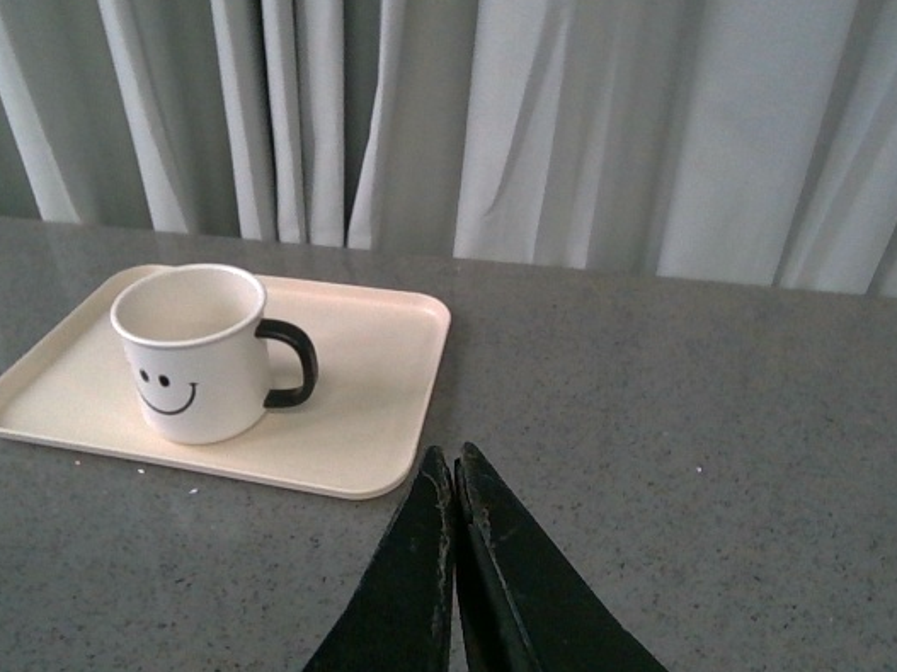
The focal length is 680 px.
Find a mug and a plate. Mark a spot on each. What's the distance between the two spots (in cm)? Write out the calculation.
Mug: at (189, 322), depth ≈ 47.7 cm
Plate: at (346, 444), depth ≈ 44.4 cm
Offset in the image plane ≈ 13.8 cm
Depth offset = 47.7 − 44.4 = 3.3 cm
Total distance = √(offset in the image plane² + depth offset²) = √(13.8² + 3.3²) = 14.2 cm
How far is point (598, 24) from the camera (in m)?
0.507
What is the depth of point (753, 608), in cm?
34.4
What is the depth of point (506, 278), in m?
0.631
